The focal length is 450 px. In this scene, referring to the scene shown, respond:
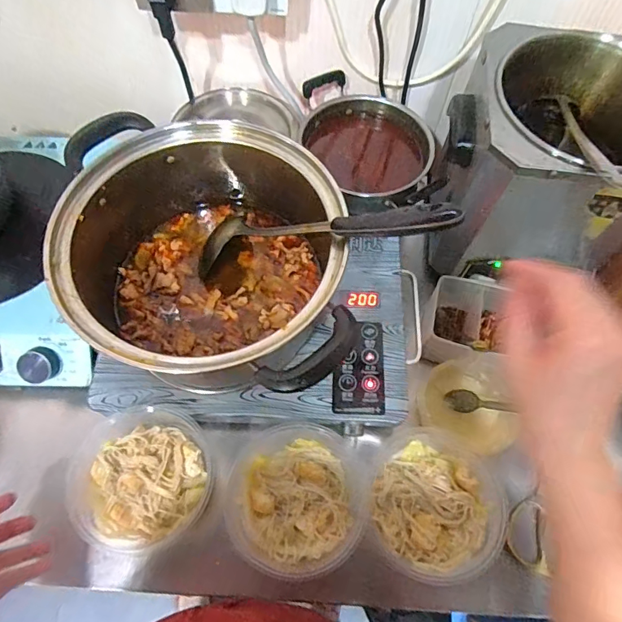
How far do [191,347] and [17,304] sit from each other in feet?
0.781

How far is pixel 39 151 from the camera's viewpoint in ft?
2.143

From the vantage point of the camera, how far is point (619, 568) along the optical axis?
0.853 ft

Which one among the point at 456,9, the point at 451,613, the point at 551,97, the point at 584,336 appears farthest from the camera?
the point at 451,613

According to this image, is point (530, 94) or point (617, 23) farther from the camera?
point (617, 23)

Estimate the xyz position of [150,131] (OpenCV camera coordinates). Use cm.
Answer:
(-17.4, -19.5, 48.7)

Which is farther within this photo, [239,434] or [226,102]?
[226,102]

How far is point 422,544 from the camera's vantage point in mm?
458

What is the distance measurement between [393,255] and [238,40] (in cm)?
36.8

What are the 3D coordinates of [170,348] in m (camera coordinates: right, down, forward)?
(-0.156, 0.042, 0.499)

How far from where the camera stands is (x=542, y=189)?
669 mm

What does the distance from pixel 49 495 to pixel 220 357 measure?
0.318 meters

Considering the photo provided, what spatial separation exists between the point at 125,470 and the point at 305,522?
0.668ft

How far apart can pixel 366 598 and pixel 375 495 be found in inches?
34.17

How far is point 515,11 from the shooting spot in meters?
0.570

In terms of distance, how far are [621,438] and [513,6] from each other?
0.580 m

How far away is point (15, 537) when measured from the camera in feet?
1.588

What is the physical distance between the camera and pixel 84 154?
471 mm

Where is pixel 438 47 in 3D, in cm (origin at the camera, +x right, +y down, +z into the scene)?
(17.5, -36.0, 61.2)

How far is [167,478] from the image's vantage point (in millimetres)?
483

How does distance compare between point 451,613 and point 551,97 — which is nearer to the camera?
point 551,97

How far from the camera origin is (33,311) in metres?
0.537

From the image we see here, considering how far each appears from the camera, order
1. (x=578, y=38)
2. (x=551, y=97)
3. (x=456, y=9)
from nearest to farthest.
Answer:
(x=578, y=38) → (x=551, y=97) → (x=456, y=9)
